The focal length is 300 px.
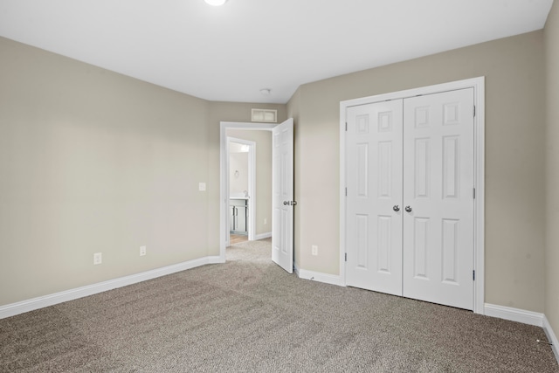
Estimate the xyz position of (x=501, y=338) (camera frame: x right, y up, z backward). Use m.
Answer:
(1.71, -1.17, -2.32)

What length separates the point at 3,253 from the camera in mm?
2672

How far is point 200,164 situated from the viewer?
14.8 feet

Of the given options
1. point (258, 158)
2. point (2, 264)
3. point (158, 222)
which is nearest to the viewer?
point (2, 264)

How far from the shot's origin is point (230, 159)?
7473 mm

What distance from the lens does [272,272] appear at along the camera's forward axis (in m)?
4.15

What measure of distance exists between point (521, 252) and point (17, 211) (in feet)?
14.7

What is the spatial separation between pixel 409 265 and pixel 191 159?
3165 mm

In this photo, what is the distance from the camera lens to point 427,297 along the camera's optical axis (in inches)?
120

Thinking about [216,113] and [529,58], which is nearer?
[529,58]

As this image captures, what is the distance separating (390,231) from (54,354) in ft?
10.1

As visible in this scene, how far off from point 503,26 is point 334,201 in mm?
2224

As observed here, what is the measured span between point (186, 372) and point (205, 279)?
1.97 meters

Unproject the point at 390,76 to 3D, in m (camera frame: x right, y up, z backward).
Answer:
(1.20, 1.19, -3.26)

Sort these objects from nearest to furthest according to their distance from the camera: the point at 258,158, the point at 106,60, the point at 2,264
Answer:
1. the point at 2,264
2. the point at 106,60
3. the point at 258,158

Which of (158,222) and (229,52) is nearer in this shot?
(229,52)

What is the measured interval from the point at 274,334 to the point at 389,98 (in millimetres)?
2586

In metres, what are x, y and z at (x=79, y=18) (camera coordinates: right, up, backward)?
(-1.59, 1.33, -2.39)

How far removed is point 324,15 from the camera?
2.34 metres

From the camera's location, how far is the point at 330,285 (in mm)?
3582

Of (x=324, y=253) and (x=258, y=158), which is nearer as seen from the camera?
(x=324, y=253)

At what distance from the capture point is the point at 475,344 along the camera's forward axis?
223 centimetres

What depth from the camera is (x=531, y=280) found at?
2.55 metres
